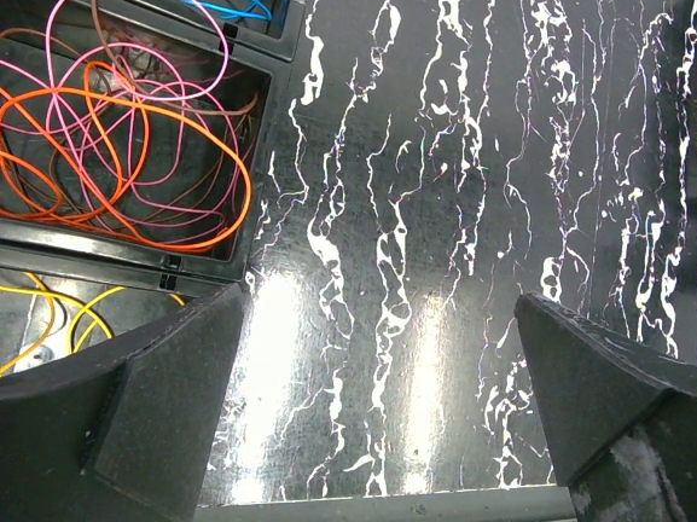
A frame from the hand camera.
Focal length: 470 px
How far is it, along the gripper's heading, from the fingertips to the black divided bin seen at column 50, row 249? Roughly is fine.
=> 4 centimetres.
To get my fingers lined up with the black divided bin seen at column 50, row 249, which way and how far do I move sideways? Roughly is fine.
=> 14 centimetres left.
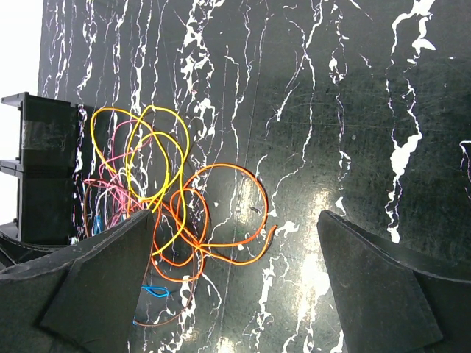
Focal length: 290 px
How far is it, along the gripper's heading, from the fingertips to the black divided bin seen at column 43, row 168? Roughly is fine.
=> 22 centimetres.
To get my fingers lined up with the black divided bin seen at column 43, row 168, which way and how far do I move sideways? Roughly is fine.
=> 30 centimetres left.
